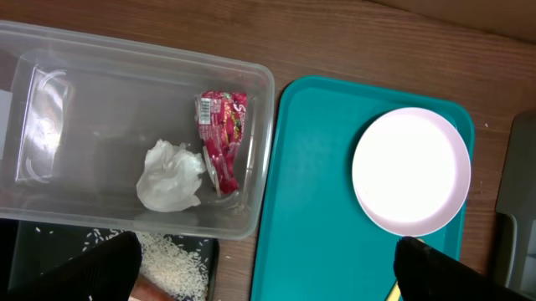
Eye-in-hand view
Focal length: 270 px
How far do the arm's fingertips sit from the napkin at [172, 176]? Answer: 246 mm.
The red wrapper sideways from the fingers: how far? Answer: 58 mm left.
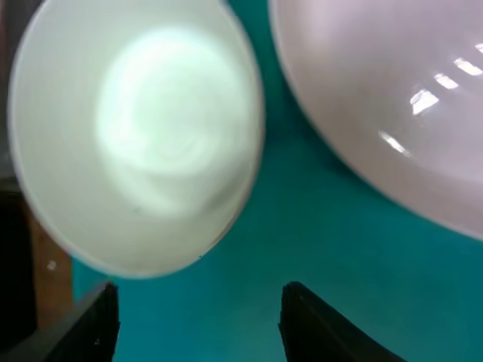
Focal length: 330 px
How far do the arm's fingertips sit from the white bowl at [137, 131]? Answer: 105 mm.
